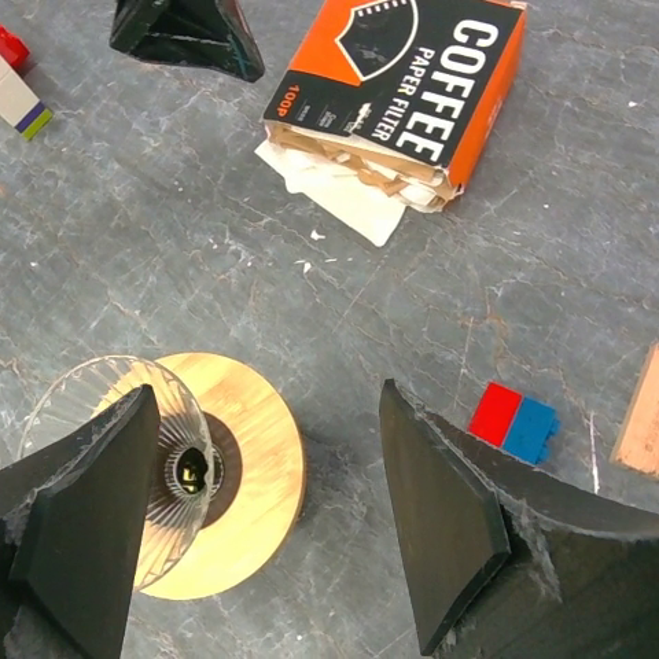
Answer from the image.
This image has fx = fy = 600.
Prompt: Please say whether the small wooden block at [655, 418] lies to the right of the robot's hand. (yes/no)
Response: yes

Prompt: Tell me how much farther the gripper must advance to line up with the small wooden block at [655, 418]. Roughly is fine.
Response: 9 cm

